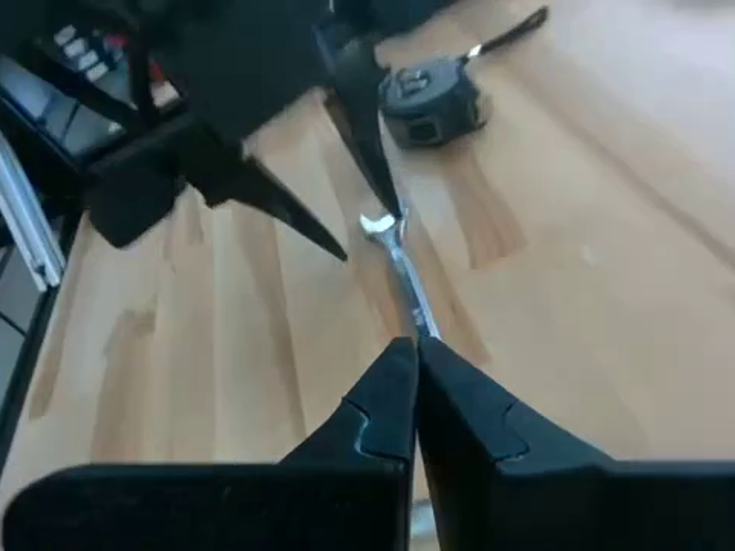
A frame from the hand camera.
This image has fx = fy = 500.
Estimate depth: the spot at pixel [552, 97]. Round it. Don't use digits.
Eleven inches.
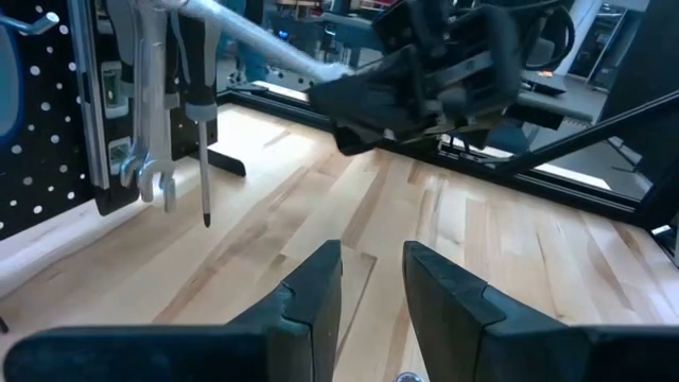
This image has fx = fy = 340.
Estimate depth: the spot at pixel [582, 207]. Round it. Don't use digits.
Twenty-one inches.
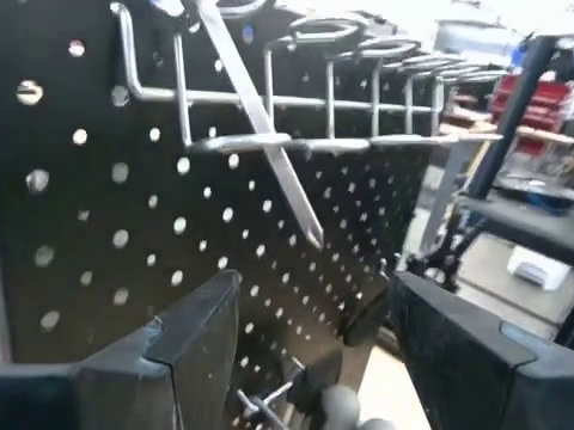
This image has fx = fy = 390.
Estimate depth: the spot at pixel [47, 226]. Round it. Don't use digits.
Five inches.
